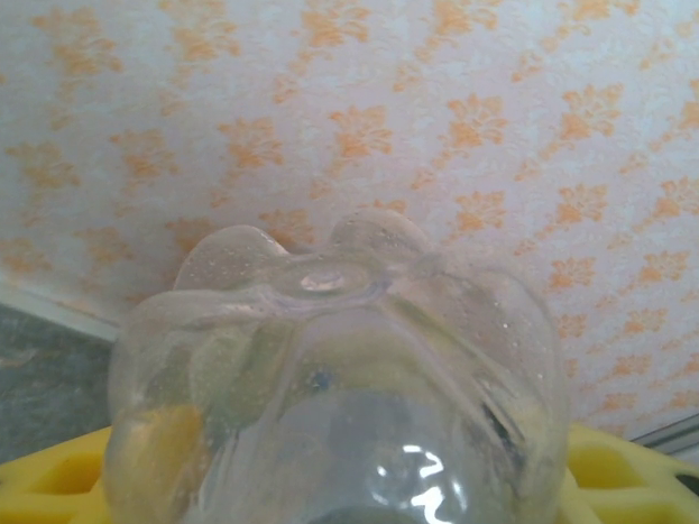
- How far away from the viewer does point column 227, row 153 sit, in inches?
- 15 in.
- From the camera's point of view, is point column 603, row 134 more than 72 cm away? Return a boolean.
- False
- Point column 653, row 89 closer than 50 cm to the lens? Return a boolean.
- True
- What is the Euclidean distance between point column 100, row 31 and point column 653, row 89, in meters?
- 0.42 m.
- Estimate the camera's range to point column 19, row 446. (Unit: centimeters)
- 38 cm.
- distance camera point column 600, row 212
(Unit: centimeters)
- 43 cm.
